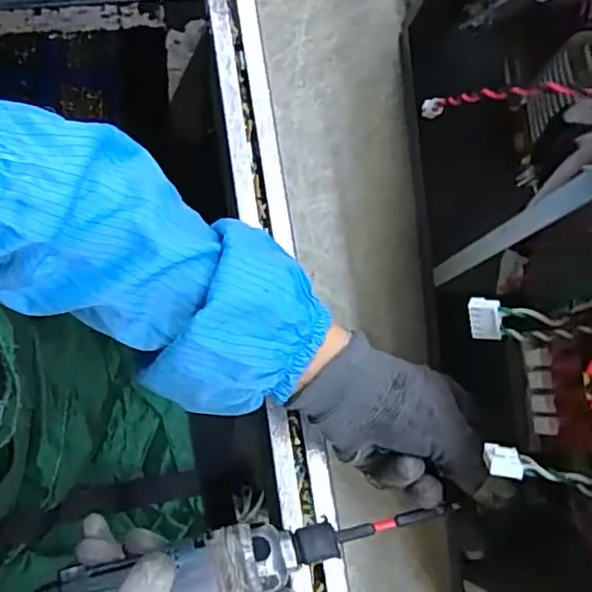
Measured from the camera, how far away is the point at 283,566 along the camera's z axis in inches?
13.62

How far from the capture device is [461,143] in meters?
0.550

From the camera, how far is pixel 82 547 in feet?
1.116

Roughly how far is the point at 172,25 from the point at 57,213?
28.8 centimetres

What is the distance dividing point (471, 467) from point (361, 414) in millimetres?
68

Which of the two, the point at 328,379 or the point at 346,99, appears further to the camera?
the point at 346,99

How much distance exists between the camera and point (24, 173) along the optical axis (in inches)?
10.66

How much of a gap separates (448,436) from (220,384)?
131 millimetres

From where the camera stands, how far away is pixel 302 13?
509 mm

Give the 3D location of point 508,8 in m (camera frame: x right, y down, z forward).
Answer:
(0.152, -0.213, 0.473)

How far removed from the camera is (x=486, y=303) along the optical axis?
0.318 m

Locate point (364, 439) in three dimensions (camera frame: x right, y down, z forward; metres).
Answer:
(0.037, 0.085, 0.364)

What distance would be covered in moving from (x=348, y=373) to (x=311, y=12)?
0.326m

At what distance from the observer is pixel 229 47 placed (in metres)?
0.495

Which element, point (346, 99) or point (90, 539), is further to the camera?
point (346, 99)

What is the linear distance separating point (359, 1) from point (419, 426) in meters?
0.365

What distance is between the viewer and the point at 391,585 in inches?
16.83

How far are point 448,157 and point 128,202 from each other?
337mm

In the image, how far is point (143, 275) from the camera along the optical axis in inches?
12.31

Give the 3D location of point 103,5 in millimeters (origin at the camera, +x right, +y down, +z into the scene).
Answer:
(-157, -233, 466)
